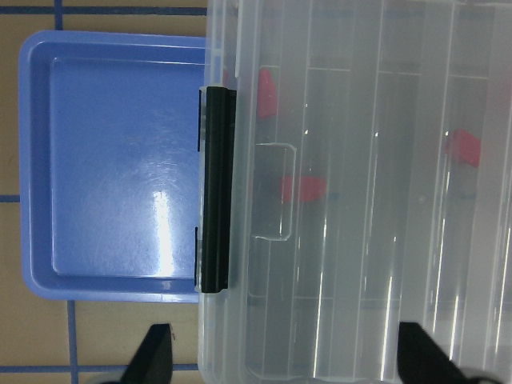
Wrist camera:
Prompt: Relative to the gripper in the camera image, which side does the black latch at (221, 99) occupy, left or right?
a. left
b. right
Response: a

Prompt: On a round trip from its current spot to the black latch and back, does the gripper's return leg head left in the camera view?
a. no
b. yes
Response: a

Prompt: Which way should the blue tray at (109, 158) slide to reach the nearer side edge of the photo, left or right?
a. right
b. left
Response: b

